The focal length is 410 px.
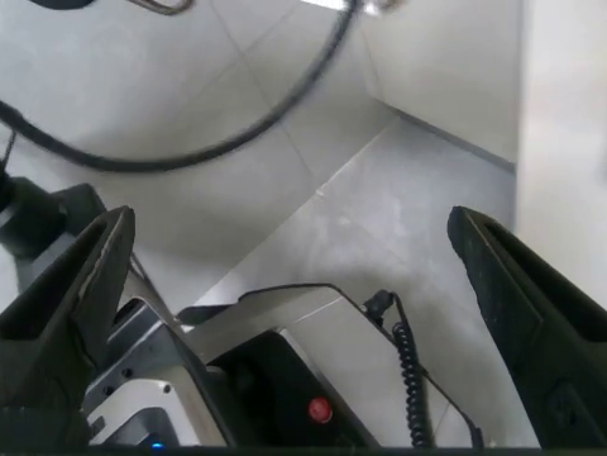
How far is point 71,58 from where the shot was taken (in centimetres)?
55.6

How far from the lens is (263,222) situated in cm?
95.0

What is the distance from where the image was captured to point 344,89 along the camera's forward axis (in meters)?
0.863

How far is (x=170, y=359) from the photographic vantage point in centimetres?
41.1

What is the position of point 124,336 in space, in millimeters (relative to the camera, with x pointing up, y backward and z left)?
(-117, -433, 194)

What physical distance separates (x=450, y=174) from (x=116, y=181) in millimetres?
646

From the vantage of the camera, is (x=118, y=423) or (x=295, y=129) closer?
(x=118, y=423)

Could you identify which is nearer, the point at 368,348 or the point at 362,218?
the point at 368,348

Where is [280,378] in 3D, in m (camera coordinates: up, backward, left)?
(-0.233, -0.647, 0.037)

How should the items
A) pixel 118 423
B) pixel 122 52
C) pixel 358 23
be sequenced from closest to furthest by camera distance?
pixel 118 423, pixel 122 52, pixel 358 23

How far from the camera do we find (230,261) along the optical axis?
97.2 cm

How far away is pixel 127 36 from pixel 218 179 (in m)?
0.313

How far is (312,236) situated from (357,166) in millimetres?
195

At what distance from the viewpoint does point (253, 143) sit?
83.7cm

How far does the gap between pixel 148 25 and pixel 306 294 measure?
0.503m

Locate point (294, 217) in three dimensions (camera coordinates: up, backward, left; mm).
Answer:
(25, -979, 24)

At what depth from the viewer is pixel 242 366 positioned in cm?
66.2

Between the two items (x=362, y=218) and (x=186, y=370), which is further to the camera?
(x=362, y=218)

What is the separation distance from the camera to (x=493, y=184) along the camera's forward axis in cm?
83.0

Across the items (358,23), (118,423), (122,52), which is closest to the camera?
(118,423)

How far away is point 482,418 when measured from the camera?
25.59 inches

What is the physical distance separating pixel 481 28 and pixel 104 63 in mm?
516

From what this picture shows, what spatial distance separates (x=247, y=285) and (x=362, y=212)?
1.004 feet
